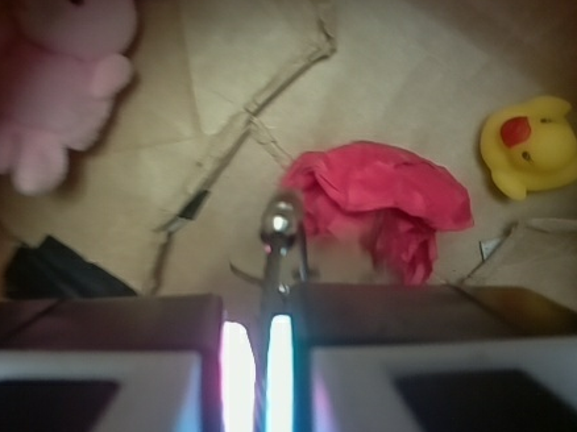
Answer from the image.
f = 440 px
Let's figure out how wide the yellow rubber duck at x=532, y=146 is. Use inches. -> Something like 1.1 in.
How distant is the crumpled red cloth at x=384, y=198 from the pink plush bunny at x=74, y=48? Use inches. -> I'd say 4.2 in.
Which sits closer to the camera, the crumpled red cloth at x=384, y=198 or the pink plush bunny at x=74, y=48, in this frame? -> It looks like the crumpled red cloth is nearer.
